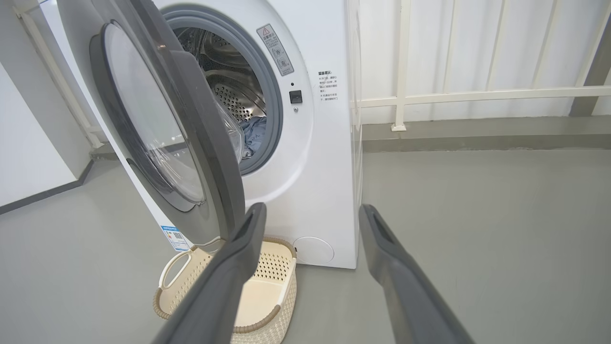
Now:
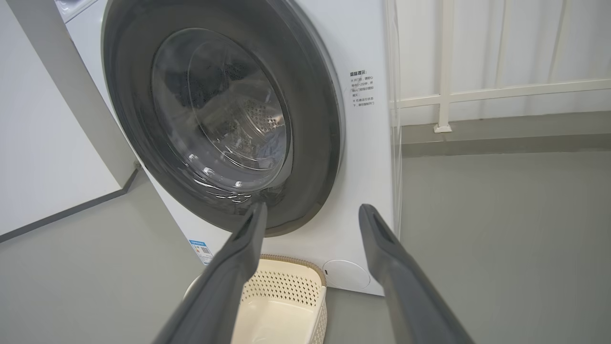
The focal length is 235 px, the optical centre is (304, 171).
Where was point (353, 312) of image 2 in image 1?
[319, 284]
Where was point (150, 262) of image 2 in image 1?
[116, 252]
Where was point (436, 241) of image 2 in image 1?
[390, 223]
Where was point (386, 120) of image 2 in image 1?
[347, 113]
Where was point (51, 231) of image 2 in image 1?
out of view
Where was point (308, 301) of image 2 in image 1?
[279, 276]
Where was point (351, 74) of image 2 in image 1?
[319, 73]
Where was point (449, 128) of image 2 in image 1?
[404, 127]
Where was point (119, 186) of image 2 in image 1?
[74, 177]
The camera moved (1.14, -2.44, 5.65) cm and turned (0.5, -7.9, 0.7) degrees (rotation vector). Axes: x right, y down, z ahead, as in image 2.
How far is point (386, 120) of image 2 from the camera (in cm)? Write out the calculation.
In image 1: (347, 113)
Lens distortion: small
Without the rotation = (347, 113) rotated by (-0.5, 7.9, -0.7) degrees = (381, 112)
Shift in y = 112 − 120 = -8 px, too small to triangulate
Depth by eye ≈ 31.3 cm
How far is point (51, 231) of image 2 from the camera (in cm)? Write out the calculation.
In image 1: out of view, so can't triangulate
Depth by eye ≈ 120.3 cm
